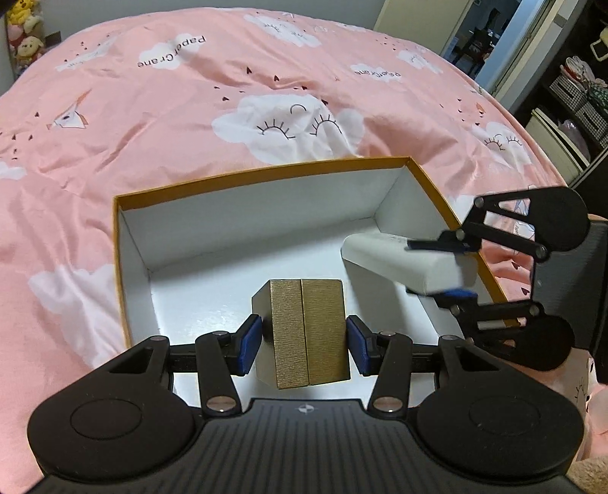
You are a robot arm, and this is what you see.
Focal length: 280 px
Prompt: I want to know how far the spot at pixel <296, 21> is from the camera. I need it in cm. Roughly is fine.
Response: 77 cm.

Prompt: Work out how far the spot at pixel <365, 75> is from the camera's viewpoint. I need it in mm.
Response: 636 mm.

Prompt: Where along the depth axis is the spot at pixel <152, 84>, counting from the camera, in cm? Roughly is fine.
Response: 41 cm.

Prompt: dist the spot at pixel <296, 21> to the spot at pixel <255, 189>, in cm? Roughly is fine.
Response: 95 cm.

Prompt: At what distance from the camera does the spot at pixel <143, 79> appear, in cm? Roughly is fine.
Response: 42 cm.

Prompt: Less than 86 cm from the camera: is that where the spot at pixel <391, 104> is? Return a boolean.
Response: True

